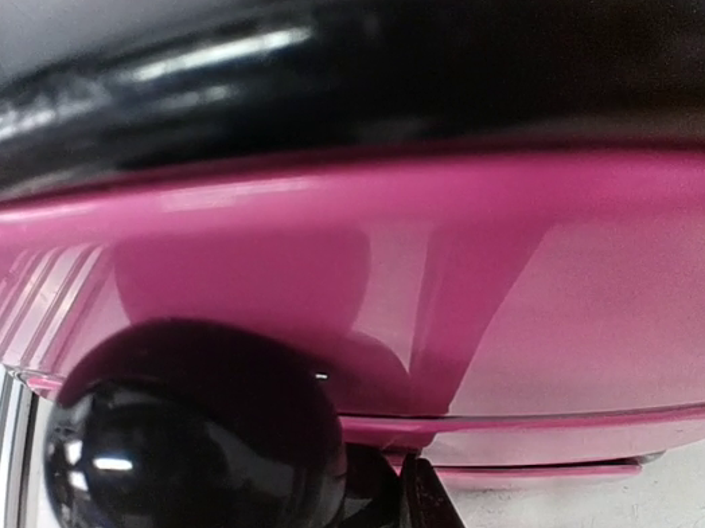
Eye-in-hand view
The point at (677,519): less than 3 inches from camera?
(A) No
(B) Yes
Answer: A
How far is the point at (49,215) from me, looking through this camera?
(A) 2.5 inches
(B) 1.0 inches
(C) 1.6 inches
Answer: C
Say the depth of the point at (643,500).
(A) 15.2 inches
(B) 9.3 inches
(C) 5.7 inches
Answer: C
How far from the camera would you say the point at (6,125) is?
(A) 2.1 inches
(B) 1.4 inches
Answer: B
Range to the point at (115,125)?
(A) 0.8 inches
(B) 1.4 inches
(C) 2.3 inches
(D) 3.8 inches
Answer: B
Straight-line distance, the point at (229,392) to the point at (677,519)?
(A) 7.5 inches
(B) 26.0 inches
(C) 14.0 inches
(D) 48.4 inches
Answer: A
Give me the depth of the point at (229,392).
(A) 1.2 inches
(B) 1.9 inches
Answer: B
